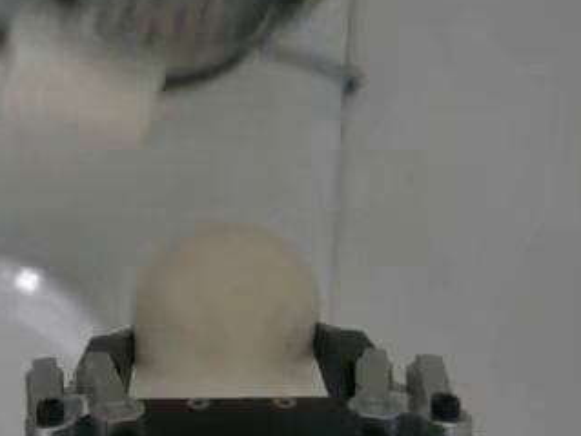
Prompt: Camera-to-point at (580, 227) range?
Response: 453 mm

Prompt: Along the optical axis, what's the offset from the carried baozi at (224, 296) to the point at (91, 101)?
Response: 89 mm

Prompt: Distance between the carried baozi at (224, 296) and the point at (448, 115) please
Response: 399 mm

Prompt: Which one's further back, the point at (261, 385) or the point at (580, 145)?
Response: the point at (580, 145)

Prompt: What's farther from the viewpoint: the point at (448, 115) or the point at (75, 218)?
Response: the point at (448, 115)

